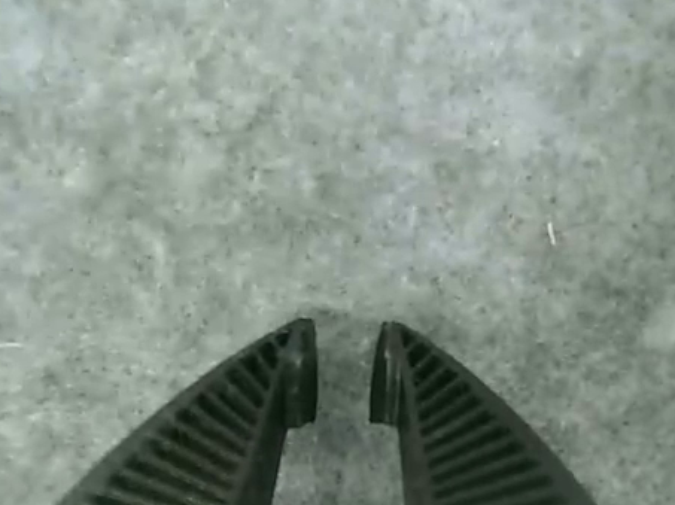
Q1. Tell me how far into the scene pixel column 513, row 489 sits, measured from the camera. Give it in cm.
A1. 8.5

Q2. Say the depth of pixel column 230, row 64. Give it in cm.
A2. 12.1

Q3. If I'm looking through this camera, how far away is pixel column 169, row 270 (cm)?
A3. 12.3

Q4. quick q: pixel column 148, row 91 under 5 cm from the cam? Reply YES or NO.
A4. NO

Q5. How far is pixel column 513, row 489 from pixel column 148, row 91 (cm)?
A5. 8.8

